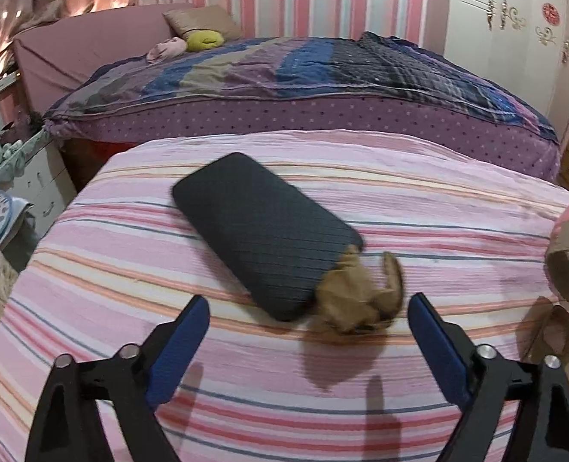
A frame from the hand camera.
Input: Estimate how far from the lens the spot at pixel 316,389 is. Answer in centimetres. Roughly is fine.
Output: ~12 centimetres
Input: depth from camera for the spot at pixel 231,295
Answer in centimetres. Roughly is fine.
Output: ~16 centimetres
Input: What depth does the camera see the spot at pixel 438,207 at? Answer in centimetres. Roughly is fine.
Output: ~20 centimetres
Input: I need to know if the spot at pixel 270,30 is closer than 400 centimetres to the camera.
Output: yes
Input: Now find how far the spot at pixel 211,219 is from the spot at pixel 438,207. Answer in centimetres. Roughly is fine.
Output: ~18 centimetres
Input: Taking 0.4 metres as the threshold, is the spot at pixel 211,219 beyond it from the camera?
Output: no
